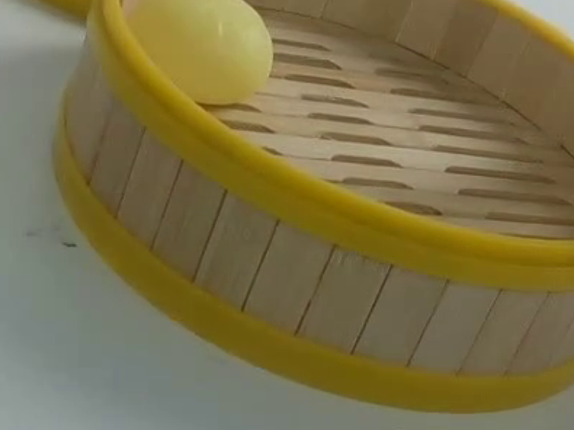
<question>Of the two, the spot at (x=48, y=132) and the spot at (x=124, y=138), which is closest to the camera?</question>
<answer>the spot at (x=124, y=138)</answer>
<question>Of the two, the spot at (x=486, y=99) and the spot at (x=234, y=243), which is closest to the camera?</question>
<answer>the spot at (x=234, y=243)</answer>
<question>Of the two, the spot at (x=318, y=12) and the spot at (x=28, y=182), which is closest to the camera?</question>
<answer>the spot at (x=28, y=182)</answer>
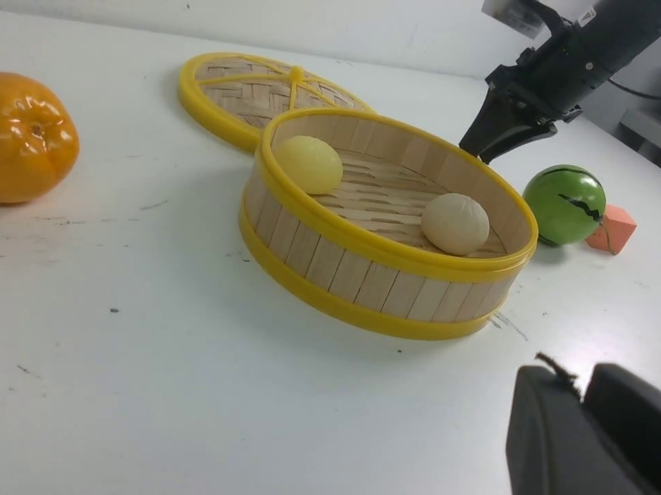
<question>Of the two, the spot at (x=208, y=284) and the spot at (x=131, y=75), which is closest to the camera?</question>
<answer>the spot at (x=208, y=284)</answer>
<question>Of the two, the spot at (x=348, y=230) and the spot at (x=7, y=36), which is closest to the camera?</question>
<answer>the spot at (x=348, y=230)</answer>
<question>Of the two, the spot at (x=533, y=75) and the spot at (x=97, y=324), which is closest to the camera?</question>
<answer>the spot at (x=97, y=324)</answer>
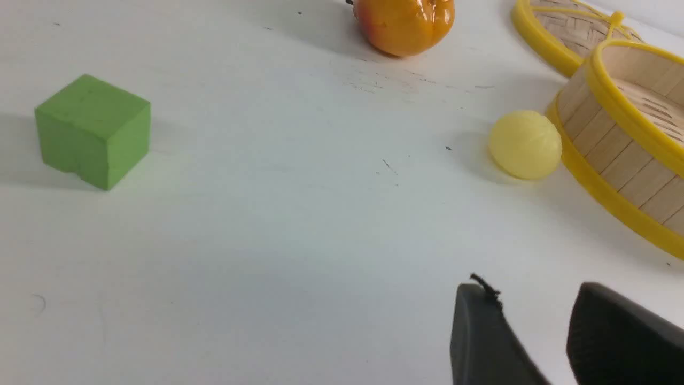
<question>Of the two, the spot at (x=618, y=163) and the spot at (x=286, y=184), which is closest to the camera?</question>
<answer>the spot at (x=286, y=184)</answer>
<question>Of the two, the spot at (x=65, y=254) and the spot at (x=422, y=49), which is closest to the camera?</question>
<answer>the spot at (x=65, y=254)</answer>
